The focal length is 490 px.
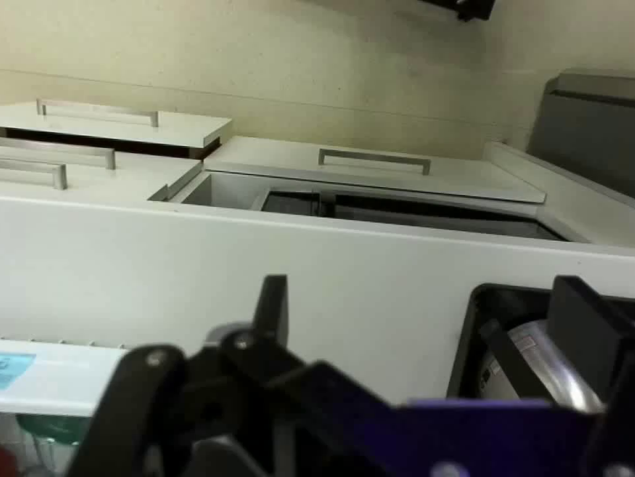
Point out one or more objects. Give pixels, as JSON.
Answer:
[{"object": "carafe", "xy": [561, 368]}]

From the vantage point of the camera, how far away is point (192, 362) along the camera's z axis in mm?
116

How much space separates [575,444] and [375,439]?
0.037m

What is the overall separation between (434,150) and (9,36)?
1.217m

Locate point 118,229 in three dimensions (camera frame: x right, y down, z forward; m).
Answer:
(-0.224, -0.010, 0.551)

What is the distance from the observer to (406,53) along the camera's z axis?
1339mm

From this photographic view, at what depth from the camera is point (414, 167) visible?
3.661 feet

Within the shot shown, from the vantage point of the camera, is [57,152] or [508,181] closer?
[57,152]

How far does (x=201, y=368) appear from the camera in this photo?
0.114 m

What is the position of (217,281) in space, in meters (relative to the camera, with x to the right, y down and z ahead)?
(-0.116, 0.051, 0.571)

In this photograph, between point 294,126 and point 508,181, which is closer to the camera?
point 508,181

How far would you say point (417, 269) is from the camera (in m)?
0.561

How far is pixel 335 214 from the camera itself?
0.860 meters

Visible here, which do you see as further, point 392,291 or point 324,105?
point 324,105

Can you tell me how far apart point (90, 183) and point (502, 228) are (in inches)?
27.01

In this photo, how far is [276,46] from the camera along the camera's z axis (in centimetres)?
133.7

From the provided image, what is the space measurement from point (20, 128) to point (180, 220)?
0.623 m

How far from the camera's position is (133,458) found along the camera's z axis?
0.265 feet
